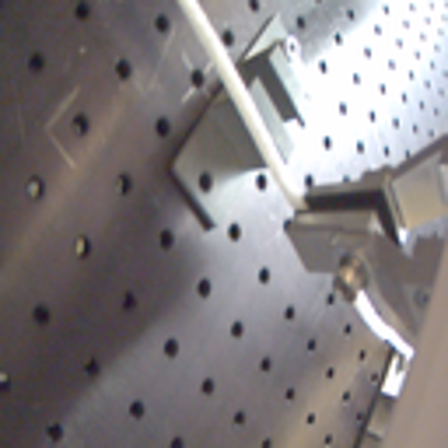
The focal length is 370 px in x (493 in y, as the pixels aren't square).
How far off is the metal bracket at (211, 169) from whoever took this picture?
15.9cm

